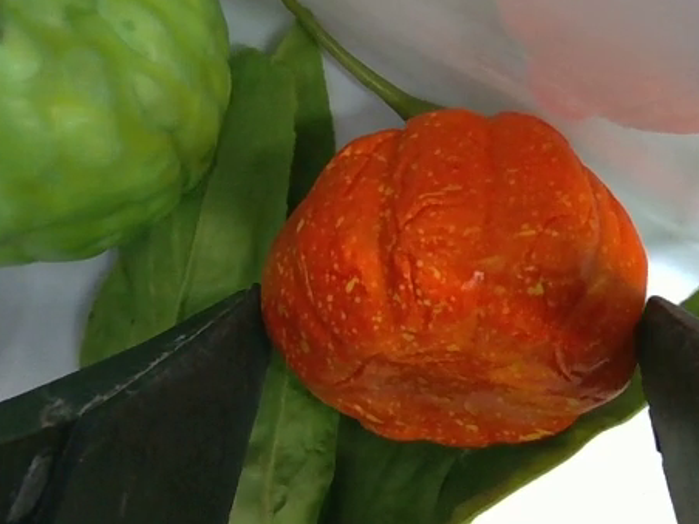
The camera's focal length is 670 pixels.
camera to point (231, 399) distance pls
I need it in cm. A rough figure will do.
13 cm
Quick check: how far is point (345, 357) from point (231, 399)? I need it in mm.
26 mm
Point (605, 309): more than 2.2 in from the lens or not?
yes
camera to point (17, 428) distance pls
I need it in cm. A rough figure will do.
8 cm
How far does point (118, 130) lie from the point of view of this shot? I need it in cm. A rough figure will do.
11 cm
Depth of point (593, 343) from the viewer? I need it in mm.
116 mm
